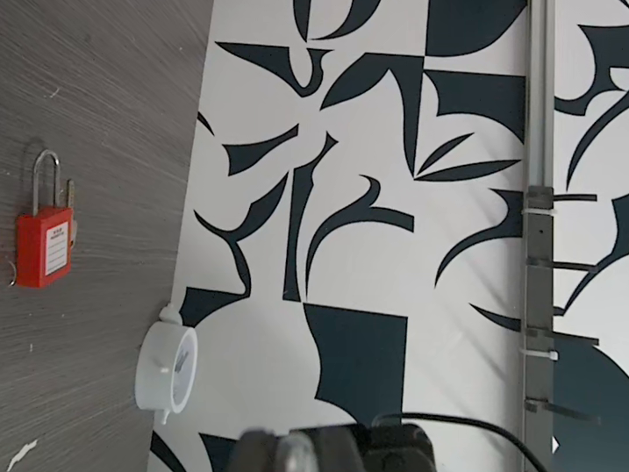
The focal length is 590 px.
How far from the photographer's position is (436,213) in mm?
781

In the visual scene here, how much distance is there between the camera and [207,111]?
818 mm

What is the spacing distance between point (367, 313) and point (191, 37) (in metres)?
0.394

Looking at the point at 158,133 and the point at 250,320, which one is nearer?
the point at 158,133

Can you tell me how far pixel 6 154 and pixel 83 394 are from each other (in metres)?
0.241

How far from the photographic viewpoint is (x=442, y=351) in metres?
0.770

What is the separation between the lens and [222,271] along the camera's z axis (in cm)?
80.2

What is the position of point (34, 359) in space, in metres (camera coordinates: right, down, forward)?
(-0.209, 0.082, 0.449)

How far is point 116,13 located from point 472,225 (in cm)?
50.1

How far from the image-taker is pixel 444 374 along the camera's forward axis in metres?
0.769

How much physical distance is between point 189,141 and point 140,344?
23.3 cm

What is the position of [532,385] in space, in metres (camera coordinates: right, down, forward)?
(0.249, 0.154, 0.729)

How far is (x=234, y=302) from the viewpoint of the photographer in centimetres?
79.9

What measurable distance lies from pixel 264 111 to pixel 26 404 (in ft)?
1.568

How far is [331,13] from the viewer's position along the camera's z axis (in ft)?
2.655

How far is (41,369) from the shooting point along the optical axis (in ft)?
1.515

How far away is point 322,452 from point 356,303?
2.278 feet

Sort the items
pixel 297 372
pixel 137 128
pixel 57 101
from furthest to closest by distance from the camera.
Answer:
pixel 297 372 > pixel 137 128 > pixel 57 101

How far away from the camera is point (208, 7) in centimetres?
73.9

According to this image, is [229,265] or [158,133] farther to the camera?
[229,265]

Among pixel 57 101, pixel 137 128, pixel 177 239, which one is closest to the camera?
pixel 57 101

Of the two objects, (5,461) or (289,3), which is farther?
(289,3)

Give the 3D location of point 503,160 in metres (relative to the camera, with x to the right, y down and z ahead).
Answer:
(0.245, -0.097, 0.776)
